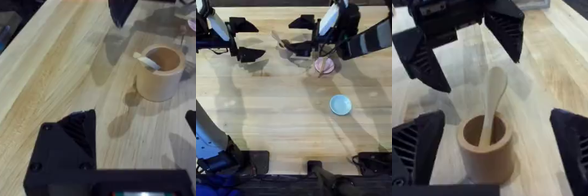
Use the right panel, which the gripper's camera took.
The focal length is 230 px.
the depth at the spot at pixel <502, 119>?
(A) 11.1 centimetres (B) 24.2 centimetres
B
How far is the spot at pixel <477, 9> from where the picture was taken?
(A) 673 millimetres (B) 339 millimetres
B
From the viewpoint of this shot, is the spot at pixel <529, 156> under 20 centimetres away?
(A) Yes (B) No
B
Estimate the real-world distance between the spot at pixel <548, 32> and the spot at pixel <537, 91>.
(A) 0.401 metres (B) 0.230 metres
B
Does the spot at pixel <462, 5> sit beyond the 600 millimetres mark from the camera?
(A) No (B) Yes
A
